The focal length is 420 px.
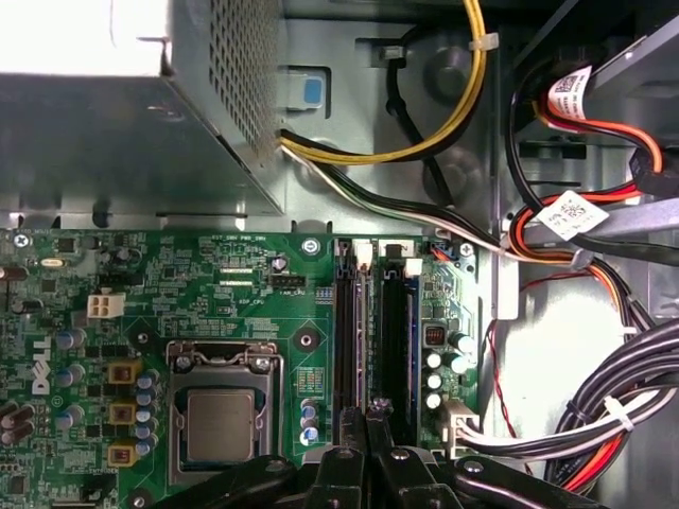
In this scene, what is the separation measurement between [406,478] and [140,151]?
0.295ft

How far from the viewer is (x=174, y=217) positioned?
0.199 metres

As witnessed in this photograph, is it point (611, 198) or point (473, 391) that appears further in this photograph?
point (473, 391)

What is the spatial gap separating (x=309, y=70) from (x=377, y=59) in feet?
0.113

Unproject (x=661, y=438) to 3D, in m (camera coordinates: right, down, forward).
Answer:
(0.170, 0.094, 0.219)

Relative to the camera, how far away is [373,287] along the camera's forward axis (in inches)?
7.60

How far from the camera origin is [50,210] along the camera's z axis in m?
0.197

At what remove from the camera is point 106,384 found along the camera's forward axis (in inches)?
7.56

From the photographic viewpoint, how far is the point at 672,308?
0.506 feet

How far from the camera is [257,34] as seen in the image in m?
0.123

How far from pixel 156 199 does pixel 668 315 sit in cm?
19.7

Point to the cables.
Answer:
(626, 387)

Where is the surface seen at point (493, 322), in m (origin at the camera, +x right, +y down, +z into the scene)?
(0.077, 0.031, 0.207)

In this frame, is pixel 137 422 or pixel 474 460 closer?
pixel 474 460

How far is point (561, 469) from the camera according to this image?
152 millimetres

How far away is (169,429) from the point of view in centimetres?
18.9

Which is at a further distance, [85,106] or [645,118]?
[645,118]

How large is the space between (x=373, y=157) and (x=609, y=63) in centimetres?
8.3
